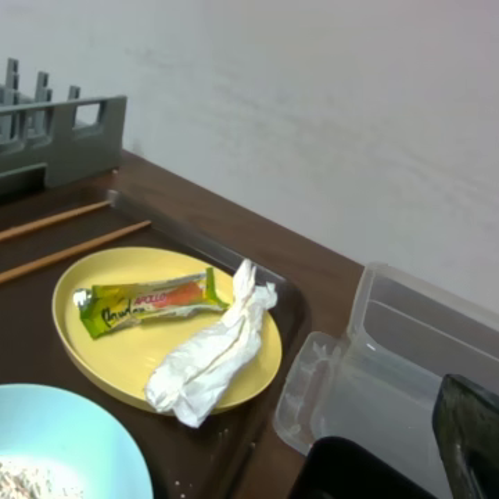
> Euclidean distance, fingertips → the blue bowl located at 51,427, in metres? Leave out the unit.
0.180
> How far away is the yellow plate located at 117,359 from the hand's fingertips, in metres? Leave out the unit.
0.247
